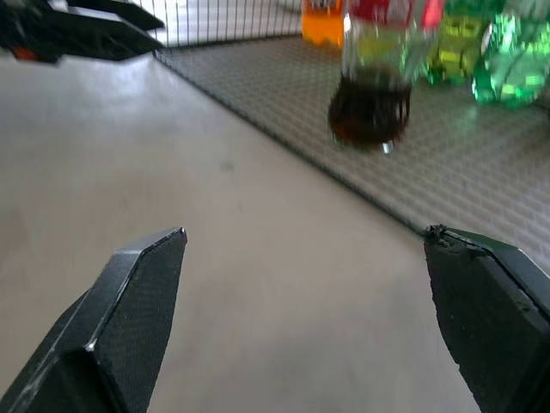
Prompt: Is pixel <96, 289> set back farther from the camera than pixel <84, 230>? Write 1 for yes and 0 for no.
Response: 0

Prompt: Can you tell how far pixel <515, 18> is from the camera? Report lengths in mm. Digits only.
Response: 267

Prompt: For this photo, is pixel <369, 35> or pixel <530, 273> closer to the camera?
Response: pixel <530, 273>

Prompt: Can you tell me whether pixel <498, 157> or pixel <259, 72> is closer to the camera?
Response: pixel <498, 157>

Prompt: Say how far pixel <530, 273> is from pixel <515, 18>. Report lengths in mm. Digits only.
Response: 296

